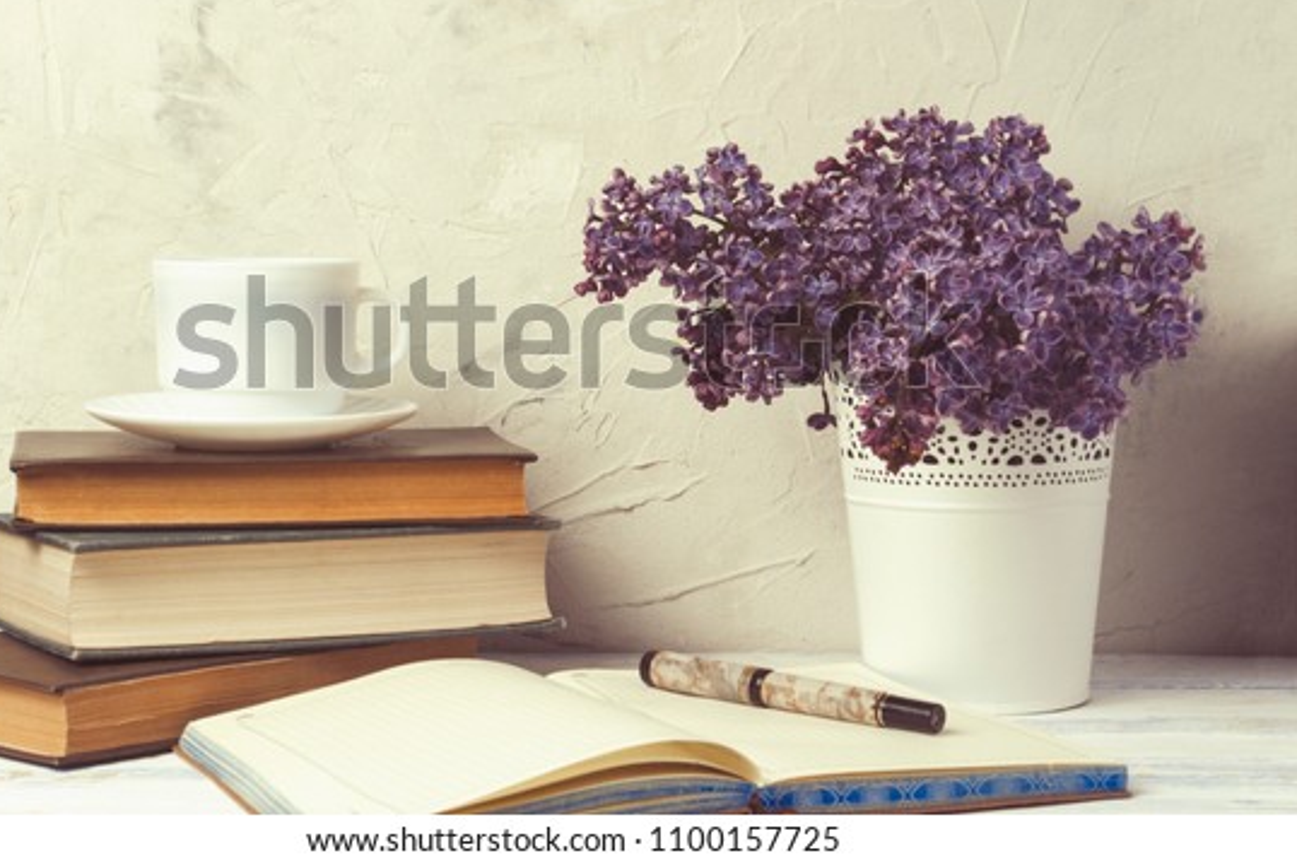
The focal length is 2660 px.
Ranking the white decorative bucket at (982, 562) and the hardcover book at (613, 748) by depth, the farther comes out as the white decorative bucket.
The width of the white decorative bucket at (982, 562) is 11.8cm.
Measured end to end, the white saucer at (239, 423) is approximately 12.8cm.
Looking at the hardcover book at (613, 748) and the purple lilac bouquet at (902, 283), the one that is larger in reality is the hardcover book.
